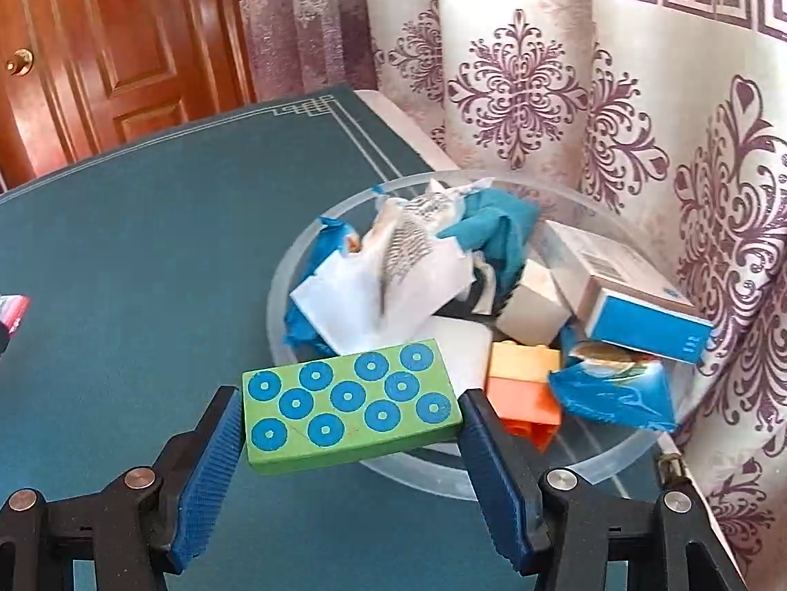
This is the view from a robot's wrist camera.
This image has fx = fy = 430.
In a horizontally flipped copy of this photo, which side would the green block near (349,414) be on compared with the orange brick near (524,392), left or right?
right
A list of the two items meant to run from right to left was accidentally written left to right. Which item heads that mistaken list, the orange brick near (524,392) or the green block near (349,414)?
the green block
